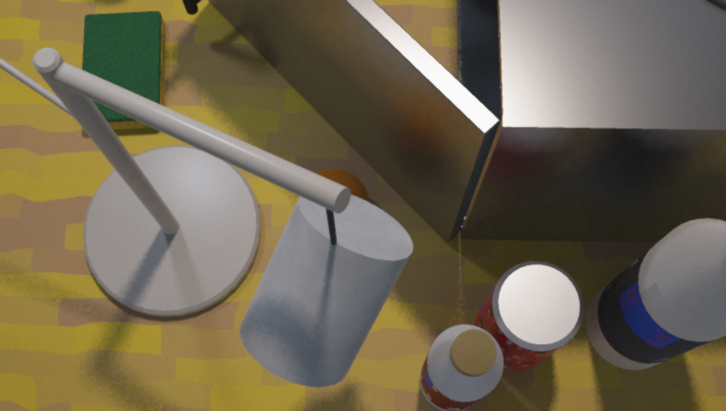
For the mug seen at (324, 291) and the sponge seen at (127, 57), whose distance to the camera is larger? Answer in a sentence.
Out of the mug seen at (324, 291) and the sponge seen at (127, 57), the one further from the camera is the sponge.
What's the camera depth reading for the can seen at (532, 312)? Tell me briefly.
The depth of the can seen at (532, 312) is 61.6 cm.
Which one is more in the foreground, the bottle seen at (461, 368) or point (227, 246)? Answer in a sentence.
Depth-wise, of the bottle seen at (461, 368) and point (227, 246), the nearer is the bottle seen at (461, 368).
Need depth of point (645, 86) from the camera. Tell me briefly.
The z-distance from the camera to point (645, 86) is 53.0 cm.
